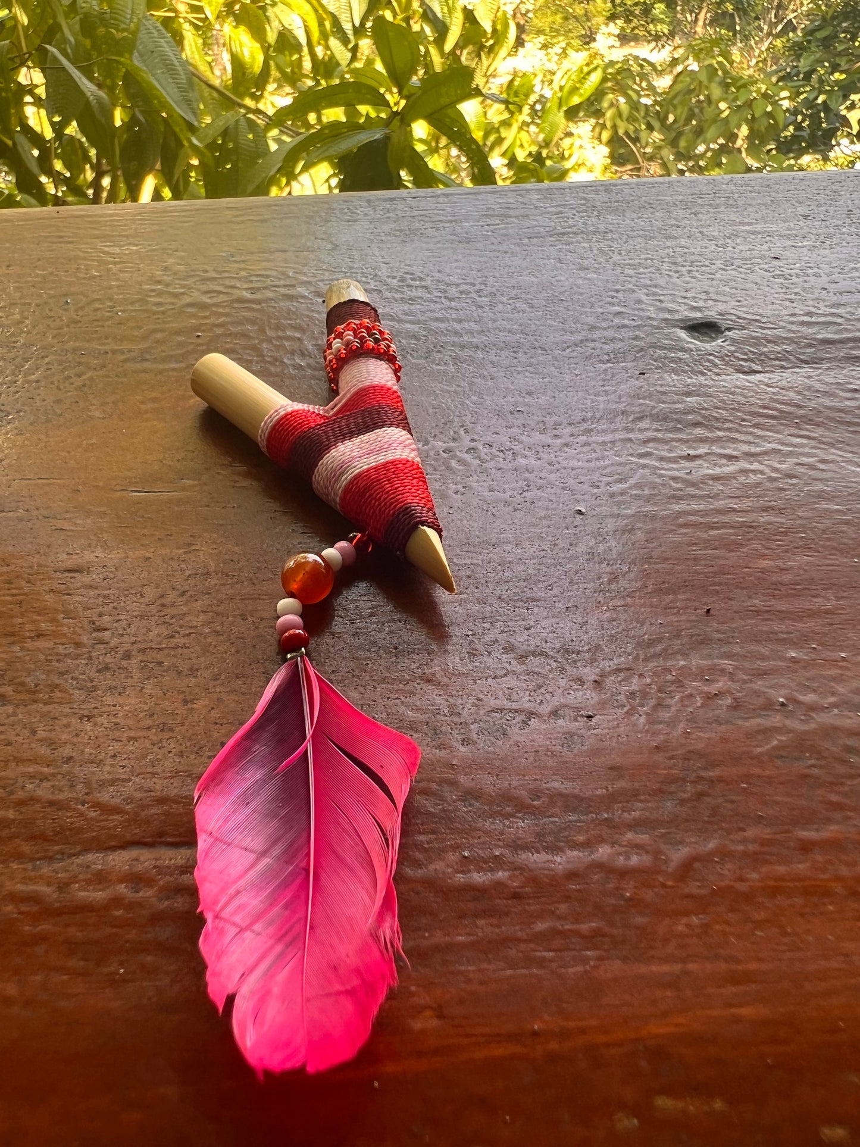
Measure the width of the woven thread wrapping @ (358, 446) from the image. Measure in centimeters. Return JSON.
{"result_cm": 2.6}
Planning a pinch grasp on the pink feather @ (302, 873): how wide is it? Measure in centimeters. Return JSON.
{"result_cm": 3.0}
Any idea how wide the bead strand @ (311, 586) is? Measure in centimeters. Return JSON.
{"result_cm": 0.9}
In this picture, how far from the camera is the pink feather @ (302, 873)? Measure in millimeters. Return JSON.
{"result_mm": 195}
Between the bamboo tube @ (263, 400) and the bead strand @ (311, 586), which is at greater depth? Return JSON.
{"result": "bamboo tube"}
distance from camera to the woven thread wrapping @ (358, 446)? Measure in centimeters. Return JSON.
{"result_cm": 25.1}
